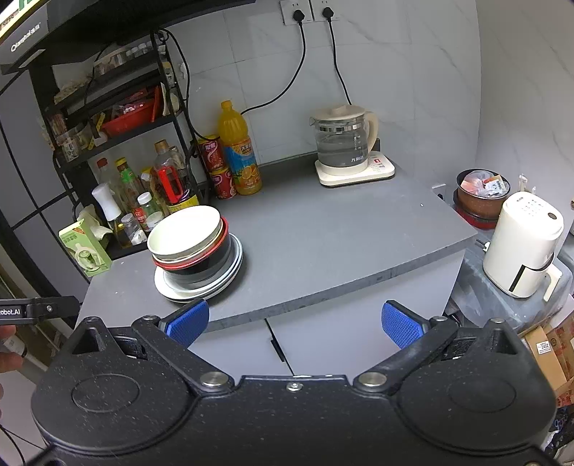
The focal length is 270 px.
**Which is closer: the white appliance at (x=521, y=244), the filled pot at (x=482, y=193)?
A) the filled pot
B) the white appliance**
B

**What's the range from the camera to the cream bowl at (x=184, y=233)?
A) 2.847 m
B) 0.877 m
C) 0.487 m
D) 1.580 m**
C

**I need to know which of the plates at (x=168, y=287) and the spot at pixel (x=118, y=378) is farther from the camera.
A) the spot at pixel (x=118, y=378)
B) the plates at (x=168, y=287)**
B

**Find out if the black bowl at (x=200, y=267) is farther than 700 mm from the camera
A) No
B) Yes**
A

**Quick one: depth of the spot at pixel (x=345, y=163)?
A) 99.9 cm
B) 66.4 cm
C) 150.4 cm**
B

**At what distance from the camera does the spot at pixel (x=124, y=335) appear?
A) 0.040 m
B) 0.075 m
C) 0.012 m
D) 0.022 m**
B

